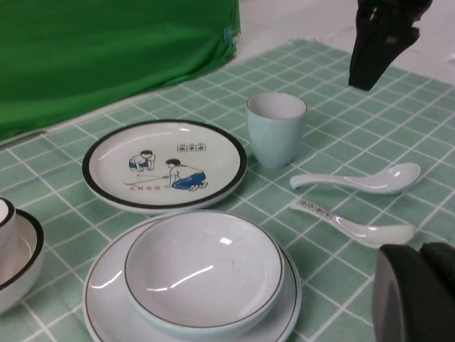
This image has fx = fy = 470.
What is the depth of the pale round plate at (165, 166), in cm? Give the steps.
True size ~ 18.8 cm
Opposite edges: (83, 175), (246, 157)
Size in pixels = sqrt((246 - 83)**2 + (175 - 157)**2) = 164 px
Depth = focal length * true size / size in pixels = 470 * 18.8 / 164 = 53.9 cm
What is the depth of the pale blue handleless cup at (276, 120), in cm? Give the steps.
True size ~ 9.5 cm
Opposite edges: (276, 92), (276, 168)
Size in pixels = 168 - 92 = 76 px
Depth = focal length * true size / size in pixels = 470 * 9.5 / 76 = 58.8 cm
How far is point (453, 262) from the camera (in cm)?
10.3
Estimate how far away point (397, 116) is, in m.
0.71
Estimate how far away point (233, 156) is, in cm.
57.4
